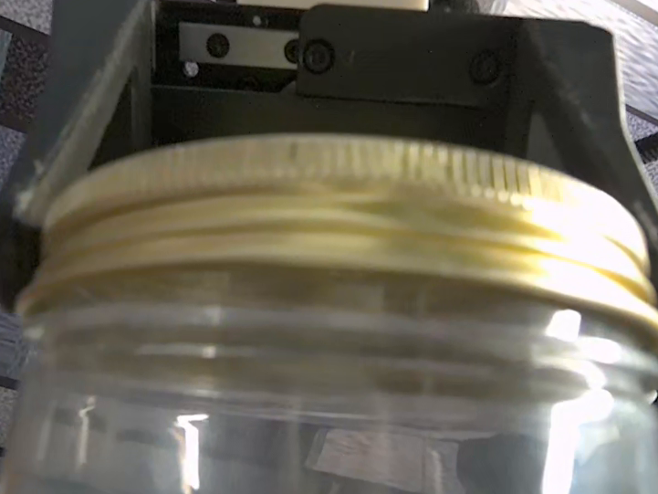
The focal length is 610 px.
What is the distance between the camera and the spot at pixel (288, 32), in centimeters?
The camera is 13.9 cm from the spot at pixel (288, 32).
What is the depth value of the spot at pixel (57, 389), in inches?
2.6 in from the camera.
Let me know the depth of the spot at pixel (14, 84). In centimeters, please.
Around 57.9 cm.
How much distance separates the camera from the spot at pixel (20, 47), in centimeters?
Roughly 56.9 cm from the viewpoint.
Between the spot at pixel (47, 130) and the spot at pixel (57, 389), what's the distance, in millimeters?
Around 36 mm, point to point.
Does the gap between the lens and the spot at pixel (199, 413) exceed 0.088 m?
No
